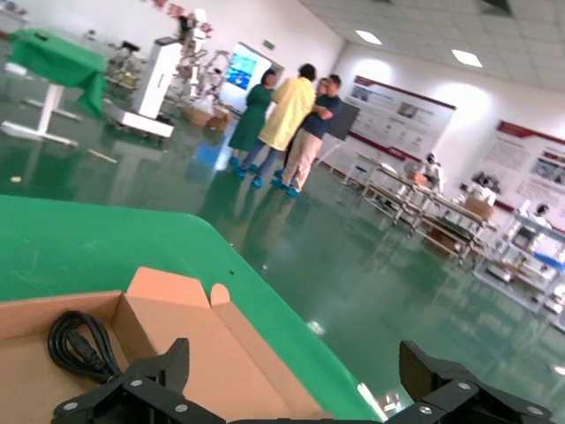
How far does the camera sit from point (294, 160)? 4.33 metres
Camera-wise, point (455, 80) or point (92, 183), which is closer? Point (92, 183)
Can you measure point (340, 320) to point (433, 209)? 3.51 metres
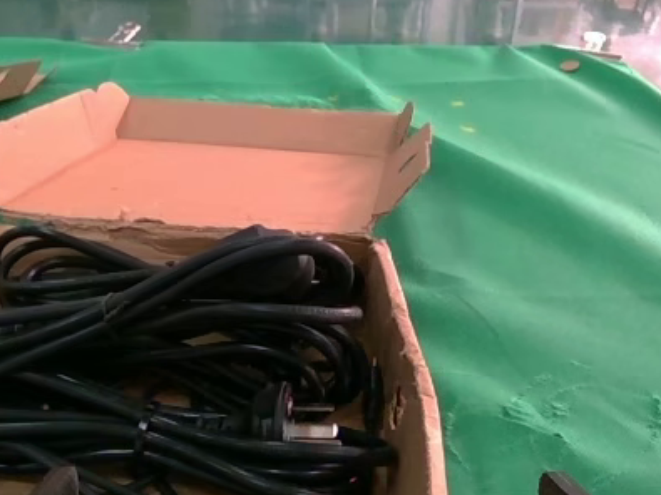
How far does the camera sit from point (444, 358)? 0.34 metres
Camera-wise, point (491, 134) or point (353, 387), which is closer? Point (353, 387)
Can you measure point (491, 134) to point (526, 447)? 0.31 metres
